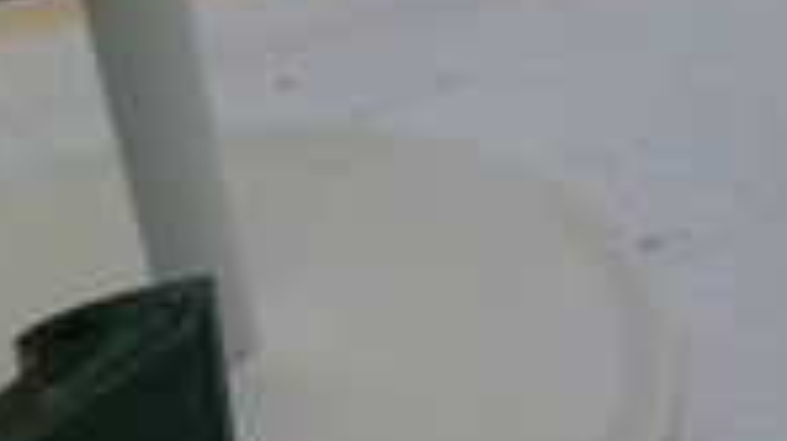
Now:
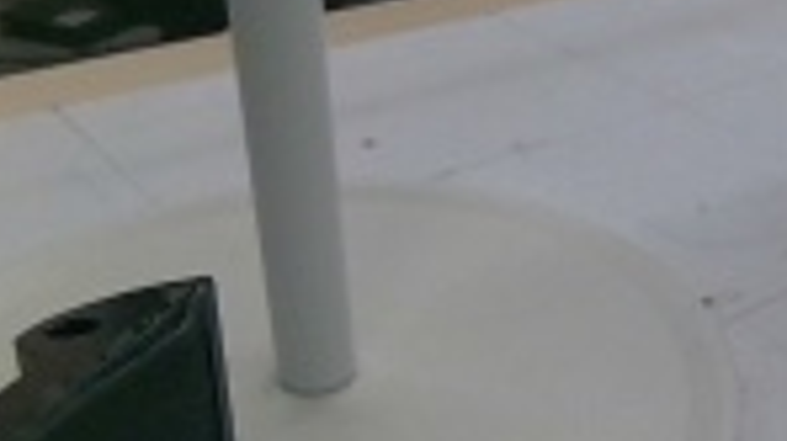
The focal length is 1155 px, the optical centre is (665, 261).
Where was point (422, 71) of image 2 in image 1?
[344, 3]
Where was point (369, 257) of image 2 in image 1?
[277, 210]
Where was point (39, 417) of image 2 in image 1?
on the gripper
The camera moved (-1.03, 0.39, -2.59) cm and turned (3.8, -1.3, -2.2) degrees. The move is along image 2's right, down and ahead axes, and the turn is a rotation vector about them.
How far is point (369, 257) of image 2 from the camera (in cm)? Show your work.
In image 1: (277, 210)
Lens distortion: small
Corrected for the turn = (277, 210) rotated by (-3.8, 1.3, 2.2) degrees = (307, 272)
Disparity in x = 307 − 369 = -62 px
Pixels from centre = 307 − 665 = -358 px
Depth = (focal length × move right − pixels from centre × move ahead) / disparity = (1155 × (-1.03) − (-358) × (-2.59)) / (-62) = (-1189.65 − 927.22) / (-62) = -2116.87 / (-62) = 34.1 cm
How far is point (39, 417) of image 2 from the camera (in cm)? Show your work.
In image 1: it moves with the camera, so can't triangulate
Estimated depth ≈ 6.8 cm
